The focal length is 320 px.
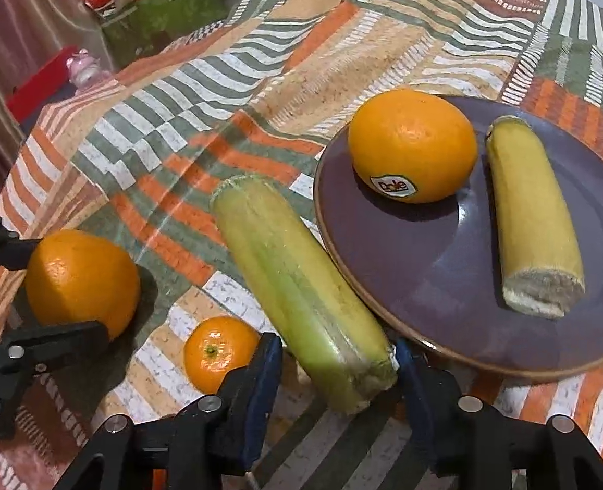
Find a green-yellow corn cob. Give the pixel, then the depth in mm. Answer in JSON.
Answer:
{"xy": [299, 285], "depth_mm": 113}

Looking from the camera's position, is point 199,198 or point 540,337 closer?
point 540,337

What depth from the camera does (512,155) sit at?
129 mm

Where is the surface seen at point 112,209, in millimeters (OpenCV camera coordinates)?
(-133, -26, 197)

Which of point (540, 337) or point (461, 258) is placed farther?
point (461, 258)

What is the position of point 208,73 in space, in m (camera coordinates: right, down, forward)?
(-0.100, -0.178, 0.292)

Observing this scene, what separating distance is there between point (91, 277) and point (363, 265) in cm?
12.1

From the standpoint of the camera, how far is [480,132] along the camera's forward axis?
0.556 feet

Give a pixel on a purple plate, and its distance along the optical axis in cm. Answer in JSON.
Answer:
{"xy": [455, 295], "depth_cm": 11.8}

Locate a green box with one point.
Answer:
(163, 9)

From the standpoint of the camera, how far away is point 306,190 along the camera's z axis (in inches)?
6.90

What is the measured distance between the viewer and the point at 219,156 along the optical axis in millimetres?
207

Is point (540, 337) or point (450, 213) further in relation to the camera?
point (450, 213)

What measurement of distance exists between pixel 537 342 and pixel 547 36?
1.081 feet

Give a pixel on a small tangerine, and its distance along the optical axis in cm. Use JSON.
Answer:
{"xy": [218, 350], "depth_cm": 11.2}

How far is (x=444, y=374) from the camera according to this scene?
0.282 ft

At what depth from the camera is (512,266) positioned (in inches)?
3.95

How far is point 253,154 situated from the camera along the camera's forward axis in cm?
20.2

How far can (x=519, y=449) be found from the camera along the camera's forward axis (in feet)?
0.171

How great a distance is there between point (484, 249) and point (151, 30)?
141.8 centimetres

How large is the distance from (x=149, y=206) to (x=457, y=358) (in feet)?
0.639
